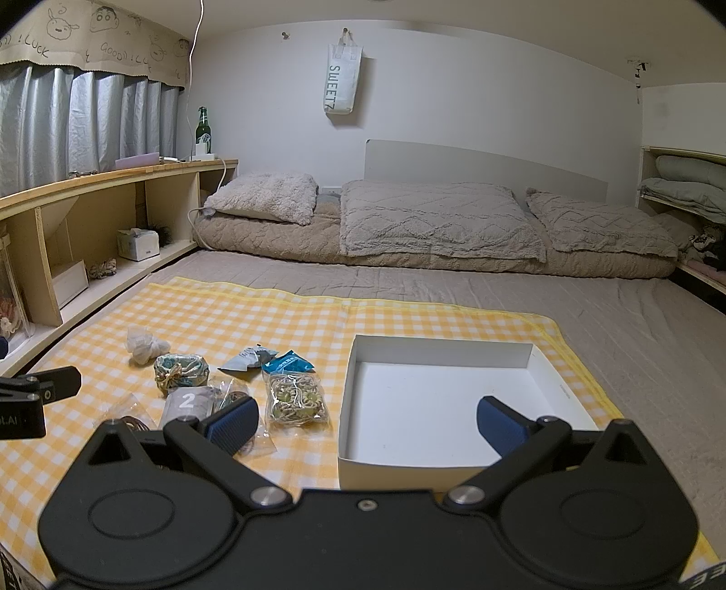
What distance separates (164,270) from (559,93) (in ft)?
5.693

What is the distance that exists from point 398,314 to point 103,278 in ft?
2.673

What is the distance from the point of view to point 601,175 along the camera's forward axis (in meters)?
1.267

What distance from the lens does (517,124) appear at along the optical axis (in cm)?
121.2

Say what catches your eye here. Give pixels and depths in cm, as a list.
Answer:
- empty white box (443, 352): 56.2 cm

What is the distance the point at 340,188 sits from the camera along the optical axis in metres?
1.369

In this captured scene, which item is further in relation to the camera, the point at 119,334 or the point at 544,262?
the point at 544,262

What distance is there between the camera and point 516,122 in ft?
3.964

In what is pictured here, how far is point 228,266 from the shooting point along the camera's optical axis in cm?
95.8

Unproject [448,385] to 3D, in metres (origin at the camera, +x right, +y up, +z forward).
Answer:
(0.122, -0.111, 0.518)

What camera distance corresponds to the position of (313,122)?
1.249 m

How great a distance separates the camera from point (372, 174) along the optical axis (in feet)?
4.414

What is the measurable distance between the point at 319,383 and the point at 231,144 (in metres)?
1.295

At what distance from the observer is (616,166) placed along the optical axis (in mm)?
1235

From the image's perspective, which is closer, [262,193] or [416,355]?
[416,355]

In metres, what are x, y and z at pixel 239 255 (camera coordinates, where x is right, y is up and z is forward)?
(-0.445, 0.203, 1.067)

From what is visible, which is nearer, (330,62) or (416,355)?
(416,355)

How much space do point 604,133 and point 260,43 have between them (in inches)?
65.06
